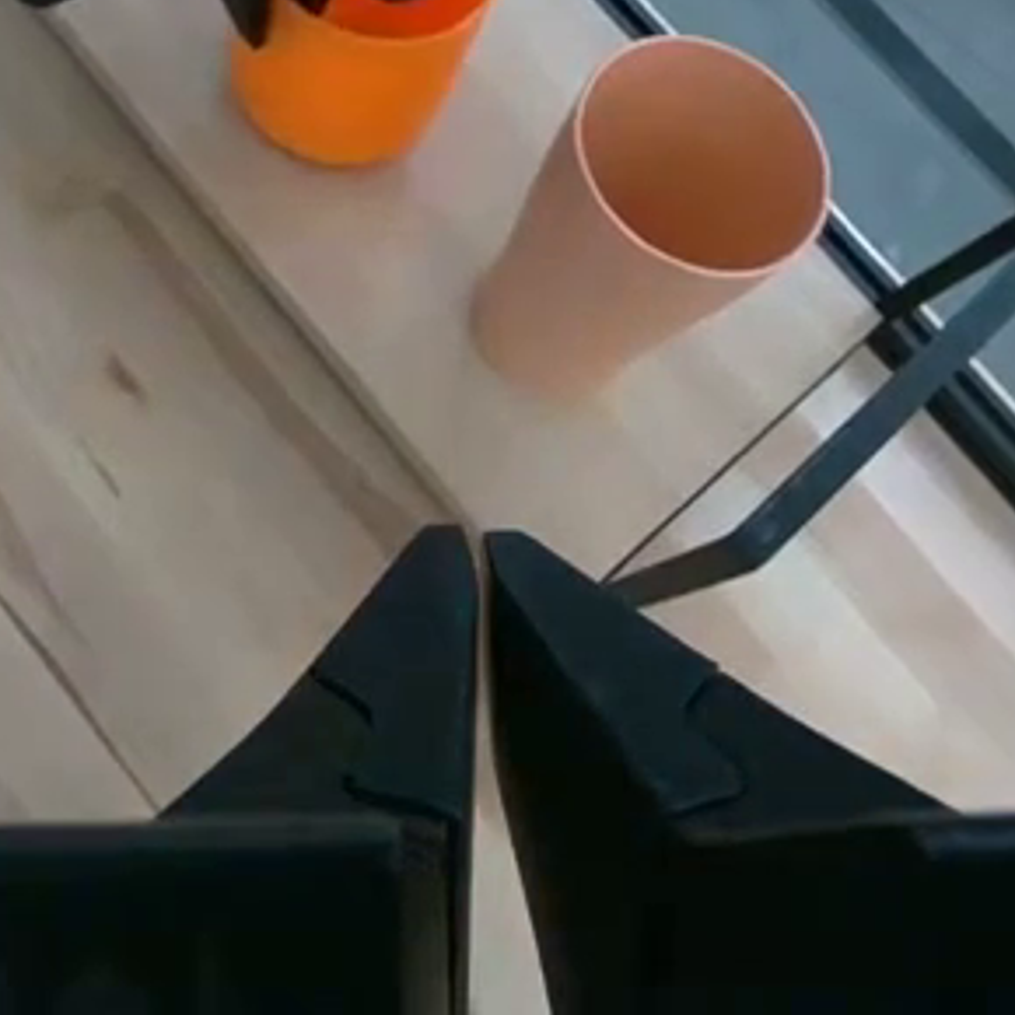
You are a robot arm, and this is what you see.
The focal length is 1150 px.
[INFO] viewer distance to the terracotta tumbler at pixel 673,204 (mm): 369
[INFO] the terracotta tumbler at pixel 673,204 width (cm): 6.8
